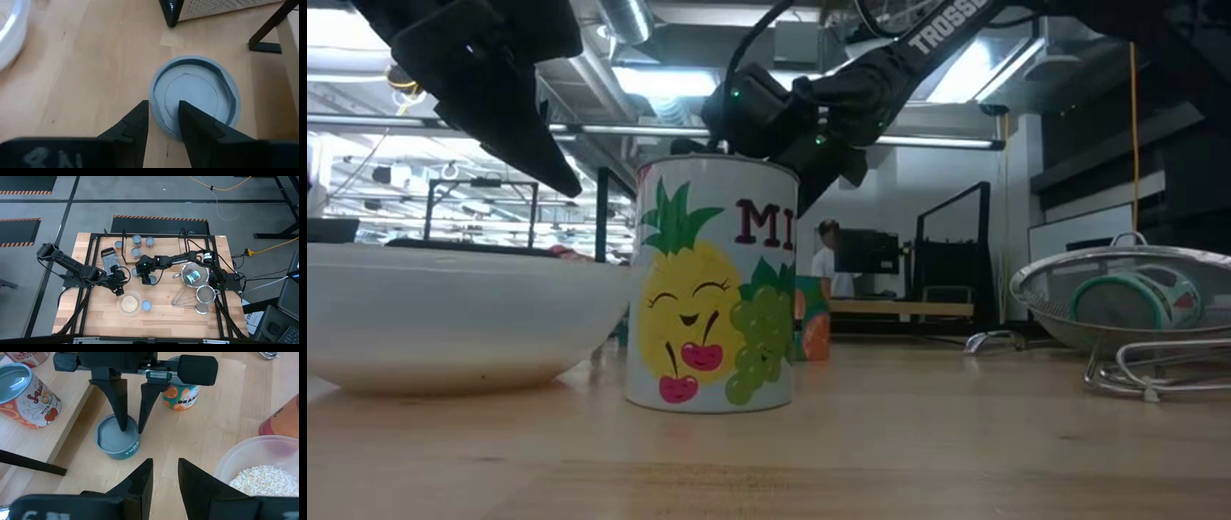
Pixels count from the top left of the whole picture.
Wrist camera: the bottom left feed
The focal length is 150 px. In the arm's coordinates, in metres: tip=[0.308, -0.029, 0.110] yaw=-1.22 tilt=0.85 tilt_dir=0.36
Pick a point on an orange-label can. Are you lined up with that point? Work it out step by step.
Orange-label can: pixel (180, 396)
Spot straight below the gripper: (160, 490)
Error right in the picture ≈ 0.033 m
Error up in the picture ≈ 0.130 m
Picture right, in the arm's axes = (cos(yaw), sin(yaw)) = (cos(-1.22), sin(-1.22)) = (0.344, -0.939)
Picture up, in the arm's axes = (-sin(yaw), cos(yaw)) = (0.939, 0.344)
Move = error right × picture right + error up × picture up = 0.033 × (0.344, -0.939) + 0.130 × (0.939, 0.344) = (0.133, 0.014) m
Goal = tip + move = (0.308, -0.029) + (0.133, 0.014) = (0.441, -0.015) m
Length of the move = √(0.133² + 0.014²) = 0.134 m
Lined up (within 0.02 m)? 0.134 ≥ 0.02, so no
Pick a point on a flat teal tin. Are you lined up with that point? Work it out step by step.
Flat teal tin: pixel (117, 439)
Spot straight below the gripper: (160, 490)
Error right in the picture ≈ -0.061 m
Error up in the picture ≈ 0.067 m
Picture right, in the arm's axes = (cos(yaw), sin(yaw)) = (cos(-1.22), sin(-1.22)) = (0.344, -0.939)
Picture up, in the arm's axes = (-sin(yaw), cos(yaw)) = (0.939, 0.344)
Move = error right × picture right + error up × picture up = -0.061 × (0.344, -0.939) + 0.067 × (0.939, 0.344) = (0.042, 0.080) m
Goal = tip + move = (0.308, -0.029) + (0.042, 0.080) = (0.350, 0.051) m
Length of the move = √(0.042² + 0.080²) = 0.090 m
Lined up (within 0.02 m)? 0.090 ≥ 0.02, so no
